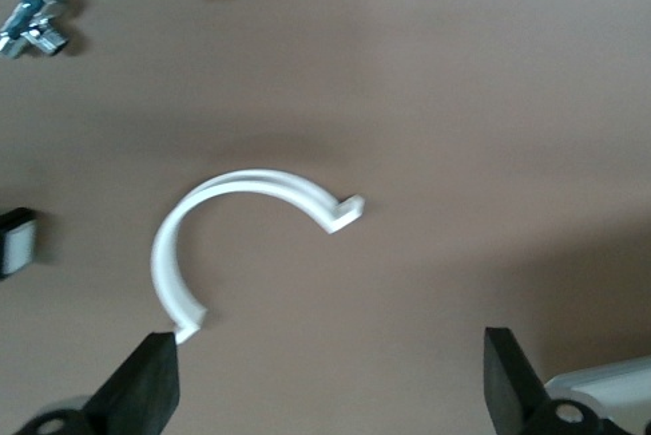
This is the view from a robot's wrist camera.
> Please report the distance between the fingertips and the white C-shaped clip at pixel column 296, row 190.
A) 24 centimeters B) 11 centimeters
A) 24 centimeters
